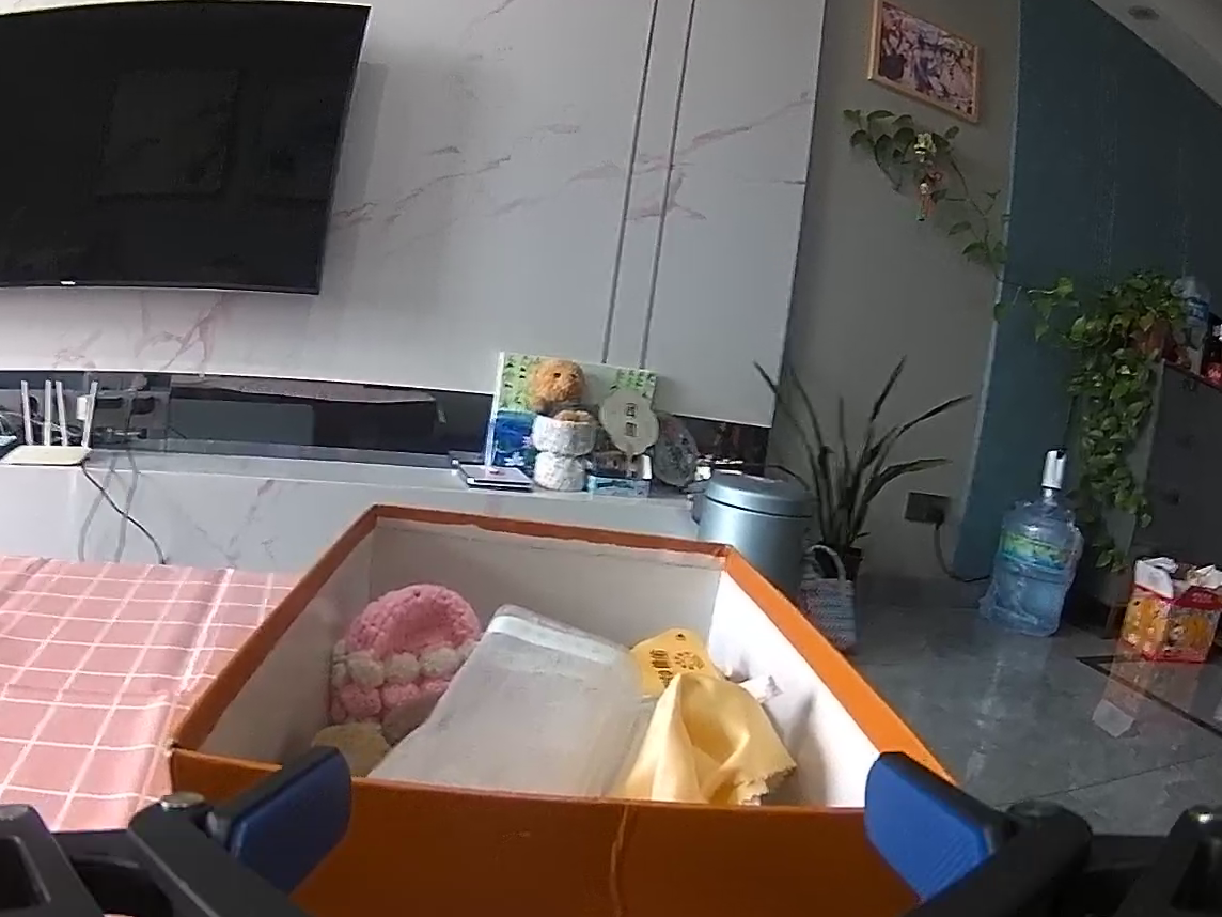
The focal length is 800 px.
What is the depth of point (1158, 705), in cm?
178.1
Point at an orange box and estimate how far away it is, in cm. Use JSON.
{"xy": [1166, 630], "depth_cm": 212.4}
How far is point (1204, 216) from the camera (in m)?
2.412
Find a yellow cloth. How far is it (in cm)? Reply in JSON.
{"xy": [709, 745], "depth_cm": 28.4}
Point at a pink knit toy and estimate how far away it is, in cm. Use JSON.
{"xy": [407, 644], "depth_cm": 37.4}
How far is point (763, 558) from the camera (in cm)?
165.7
